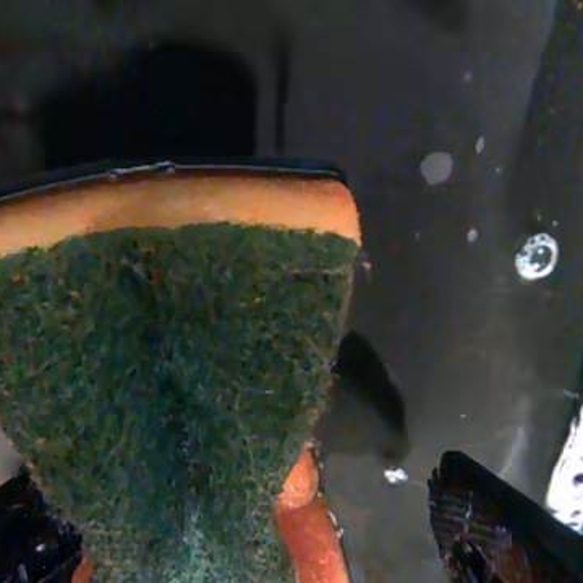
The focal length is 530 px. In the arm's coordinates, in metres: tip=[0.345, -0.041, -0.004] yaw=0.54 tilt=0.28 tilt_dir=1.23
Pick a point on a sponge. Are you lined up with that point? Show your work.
Sponge: pixel (146, 339)
Where the gripper would land: (251, 478)
Error right in the picture: about -0.017 m
Error up in the picture: about 0.037 m
Picture right, in the arm's axes = (cos(yaw), sin(yaw)) = (cos(0.54), sin(0.54)) = (0.858, 0.514)
Picture up, in the arm's axes = (-sin(yaw), cos(yaw)) = (-0.514, 0.858)
Move = error right * picture right + error up * picture up = -0.017 * (0.858, 0.514) + 0.037 * (-0.514, 0.858) = (-0.034, 0.023) m
New position = tip + move = (0.345, -0.041) + (-0.034, 0.023) = (0.311, -0.018) m
Length of the move = sqrt((-0.034)^2 + 0.023^2) = 0.041 m
Lined up (within 0.02 m)? 0.041 >= 0.02, so no
